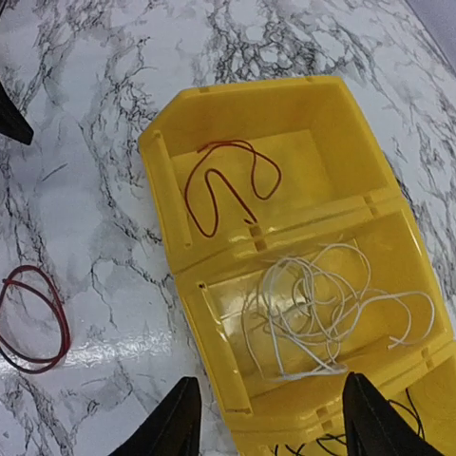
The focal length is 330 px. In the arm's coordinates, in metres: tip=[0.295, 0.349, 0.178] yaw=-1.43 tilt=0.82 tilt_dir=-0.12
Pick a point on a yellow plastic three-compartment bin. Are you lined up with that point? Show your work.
Yellow plastic three-compartment bin: at (326, 118)
Going straight down, the gripper lands at: (225, 362)
Gap right in the picture ≈ 0.087 m
Gap up in the picture ≈ 0.206 m
Picture right, in the arm's axes = (cos(yaw), sin(yaw)) = (cos(-1.43), sin(-1.43)) = (0.140, -0.990)
Picture up, in the arm's axes = (-sin(yaw), cos(yaw)) = (0.990, 0.140)
Move = gap right * picture right + gap up * picture up = 0.087 * (0.140, -0.990) + 0.206 * (0.990, 0.140) = (0.216, -0.057) m
New position = tip + move = (0.295, 0.349) + (0.216, -0.057) = (0.511, 0.292) m
Length of the move = sqrt(0.216^2 + (-0.057)^2) = 0.223 m
Lined up (within 0.02 m)? 0.223 >= 0.02, so no
